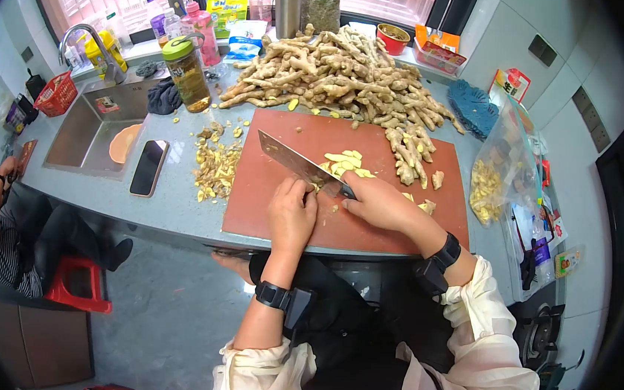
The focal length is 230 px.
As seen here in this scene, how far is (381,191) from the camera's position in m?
0.326

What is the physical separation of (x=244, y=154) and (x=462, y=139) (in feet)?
1.993

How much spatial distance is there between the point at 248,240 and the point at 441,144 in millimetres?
509

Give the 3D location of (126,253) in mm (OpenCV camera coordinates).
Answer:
(-1130, 381, 1027)

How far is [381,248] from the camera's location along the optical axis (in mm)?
423

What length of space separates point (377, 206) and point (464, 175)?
0.365 meters

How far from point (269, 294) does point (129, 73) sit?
927 mm

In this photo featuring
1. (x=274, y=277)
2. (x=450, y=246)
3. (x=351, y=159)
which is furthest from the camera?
(x=351, y=159)

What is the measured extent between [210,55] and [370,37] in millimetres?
511

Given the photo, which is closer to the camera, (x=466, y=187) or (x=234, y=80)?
(x=466, y=187)

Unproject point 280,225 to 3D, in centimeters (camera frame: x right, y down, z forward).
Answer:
(-4.9, 4.8, 35.8)

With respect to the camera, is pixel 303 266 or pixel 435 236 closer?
pixel 435 236

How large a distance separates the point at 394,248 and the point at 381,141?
9.52 inches

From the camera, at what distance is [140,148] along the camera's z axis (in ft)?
1.508

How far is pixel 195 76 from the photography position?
0.419 m

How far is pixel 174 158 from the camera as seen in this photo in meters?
0.458

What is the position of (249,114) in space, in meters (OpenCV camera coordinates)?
(-0.151, -0.194, 0.513)

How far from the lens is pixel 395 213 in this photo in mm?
308

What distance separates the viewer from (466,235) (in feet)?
1.426

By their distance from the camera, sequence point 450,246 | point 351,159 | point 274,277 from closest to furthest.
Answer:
point 450,246, point 274,277, point 351,159

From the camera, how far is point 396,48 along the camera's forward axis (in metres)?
0.600

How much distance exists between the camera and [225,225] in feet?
1.341

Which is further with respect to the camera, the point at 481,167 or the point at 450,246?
the point at 481,167
